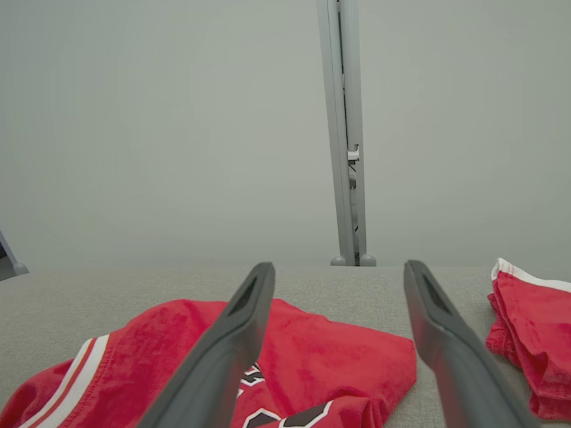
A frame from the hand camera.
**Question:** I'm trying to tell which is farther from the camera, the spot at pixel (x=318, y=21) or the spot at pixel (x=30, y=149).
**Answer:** The spot at pixel (x=30, y=149).

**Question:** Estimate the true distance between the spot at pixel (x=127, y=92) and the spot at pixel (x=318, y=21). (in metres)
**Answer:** Roughly 0.430 meters.

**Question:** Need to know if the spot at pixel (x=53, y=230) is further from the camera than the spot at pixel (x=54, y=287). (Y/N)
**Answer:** Y.

